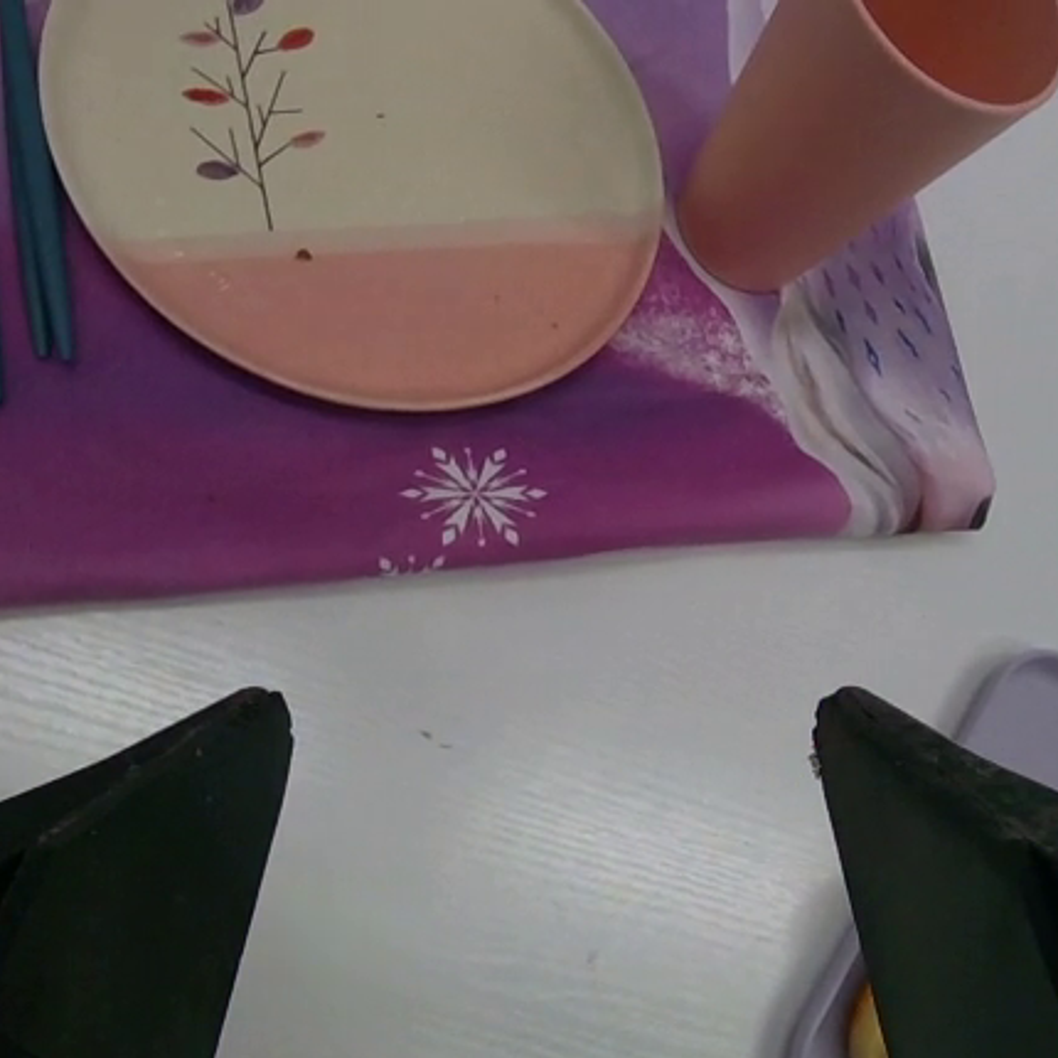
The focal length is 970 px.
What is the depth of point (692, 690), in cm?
33.8
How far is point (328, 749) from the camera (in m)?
0.29
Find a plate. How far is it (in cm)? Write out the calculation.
Position in the image: (350, 185)
Edges: (77, 206), (663, 206)
Apparent span = 663 − 77 = 586 px
Actual span ≈ 20.0 cm
Distance = focal length × actual span / apparent span = 970 × 20.0 / 586 = 33.1 cm
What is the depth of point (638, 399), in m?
0.35
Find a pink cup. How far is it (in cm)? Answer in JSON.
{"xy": [855, 124], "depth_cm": 28.9}
